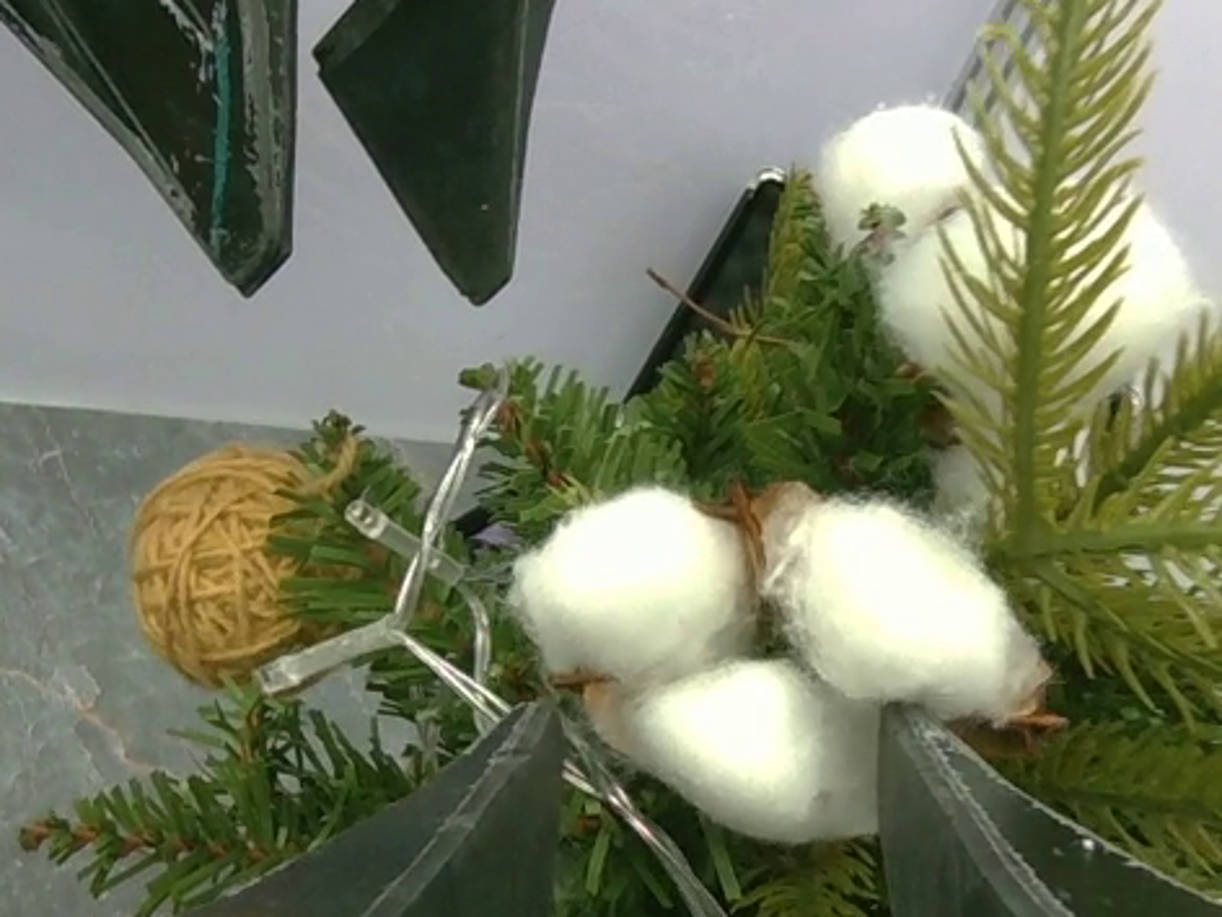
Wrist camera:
1. Going straight to the white cotton ball ornament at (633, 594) from the white tuft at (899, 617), does the wrist move toward the image's left or right side?
left
2. Should a centred tool travel away from or towards the right side of the frame to grab the white tuft?
towards
